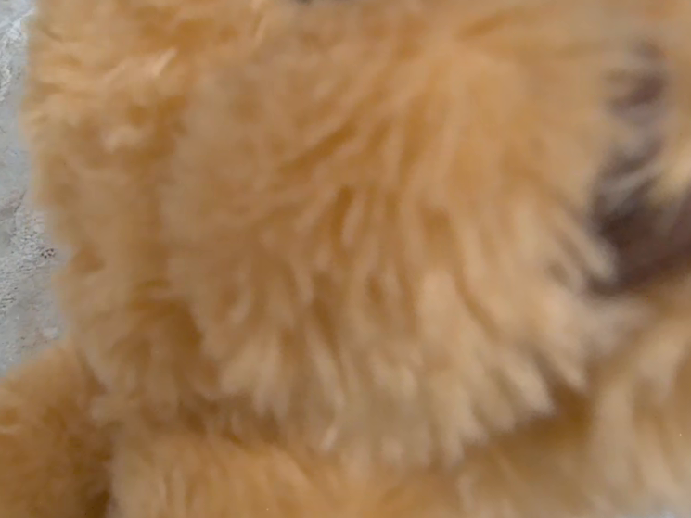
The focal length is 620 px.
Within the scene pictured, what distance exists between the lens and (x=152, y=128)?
72 millimetres

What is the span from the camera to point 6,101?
325 millimetres

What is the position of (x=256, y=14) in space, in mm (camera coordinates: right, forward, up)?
(-10, 68, 26)

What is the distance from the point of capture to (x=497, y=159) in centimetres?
6.0

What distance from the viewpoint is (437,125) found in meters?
0.06

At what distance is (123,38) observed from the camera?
0.239 feet

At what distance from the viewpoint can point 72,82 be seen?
75 mm

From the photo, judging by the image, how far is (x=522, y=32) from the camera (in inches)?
2.39

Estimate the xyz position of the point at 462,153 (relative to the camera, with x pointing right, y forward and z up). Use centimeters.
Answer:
(1.1, 6.0, 0.9)

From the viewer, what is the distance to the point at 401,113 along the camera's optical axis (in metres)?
0.06

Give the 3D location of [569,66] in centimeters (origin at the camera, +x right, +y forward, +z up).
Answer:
(2.1, 6.0, 1.7)

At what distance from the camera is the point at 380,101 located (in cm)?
6.1
